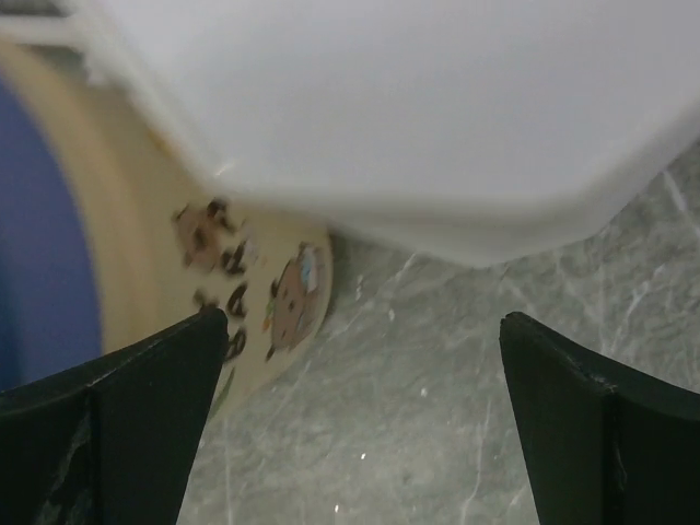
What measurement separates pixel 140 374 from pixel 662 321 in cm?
34.0

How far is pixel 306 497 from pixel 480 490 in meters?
0.154

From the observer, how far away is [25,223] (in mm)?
144

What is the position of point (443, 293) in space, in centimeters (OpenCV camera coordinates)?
(7.3, 2.4, 36.8)

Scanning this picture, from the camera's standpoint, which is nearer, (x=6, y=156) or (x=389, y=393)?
(x=6, y=156)

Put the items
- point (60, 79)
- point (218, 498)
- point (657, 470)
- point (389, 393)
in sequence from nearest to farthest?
1. point (657, 470)
2. point (60, 79)
3. point (389, 393)
4. point (218, 498)

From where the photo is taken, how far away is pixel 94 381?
0.090 meters

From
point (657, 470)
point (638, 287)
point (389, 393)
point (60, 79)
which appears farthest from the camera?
point (389, 393)

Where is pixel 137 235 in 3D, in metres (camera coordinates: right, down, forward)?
(-0.076, -0.010, 0.175)

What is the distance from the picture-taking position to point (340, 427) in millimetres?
406

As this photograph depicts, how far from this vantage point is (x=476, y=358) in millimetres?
363

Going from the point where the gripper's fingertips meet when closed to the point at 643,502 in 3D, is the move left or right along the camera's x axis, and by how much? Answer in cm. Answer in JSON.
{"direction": "right", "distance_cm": 3.9}

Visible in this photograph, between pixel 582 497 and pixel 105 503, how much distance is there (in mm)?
89

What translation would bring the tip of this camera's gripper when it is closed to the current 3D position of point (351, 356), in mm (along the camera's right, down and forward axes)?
(-2, 60, 249)

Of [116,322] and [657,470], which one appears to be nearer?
[657,470]

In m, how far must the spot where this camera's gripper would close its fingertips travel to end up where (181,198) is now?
0.103

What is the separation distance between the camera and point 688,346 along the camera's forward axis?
0.313 m

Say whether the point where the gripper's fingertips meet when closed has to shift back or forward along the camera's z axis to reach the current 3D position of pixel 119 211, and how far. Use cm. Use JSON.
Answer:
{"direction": "forward", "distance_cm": 2.1}

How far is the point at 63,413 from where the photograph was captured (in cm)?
7.8

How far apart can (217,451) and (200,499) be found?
54 millimetres

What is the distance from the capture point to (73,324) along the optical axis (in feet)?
0.497

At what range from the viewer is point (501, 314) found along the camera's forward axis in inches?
13.94

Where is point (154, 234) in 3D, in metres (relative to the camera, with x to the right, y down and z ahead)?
(-0.073, -0.011, 0.184)

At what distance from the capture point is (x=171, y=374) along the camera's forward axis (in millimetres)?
115

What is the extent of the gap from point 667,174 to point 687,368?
135 millimetres

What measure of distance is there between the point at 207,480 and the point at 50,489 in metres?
0.428
